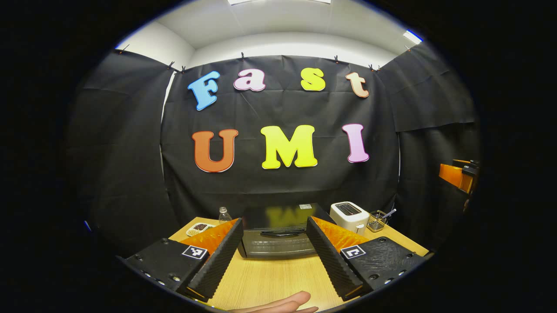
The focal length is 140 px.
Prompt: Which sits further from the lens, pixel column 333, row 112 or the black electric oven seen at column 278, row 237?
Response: pixel column 333, row 112

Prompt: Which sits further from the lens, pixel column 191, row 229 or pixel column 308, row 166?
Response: pixel column 308, row 166

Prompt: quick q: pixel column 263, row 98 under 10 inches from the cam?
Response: No

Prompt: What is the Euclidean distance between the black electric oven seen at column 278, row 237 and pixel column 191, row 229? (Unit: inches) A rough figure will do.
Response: 20

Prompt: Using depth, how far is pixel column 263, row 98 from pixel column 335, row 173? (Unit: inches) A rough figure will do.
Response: 28

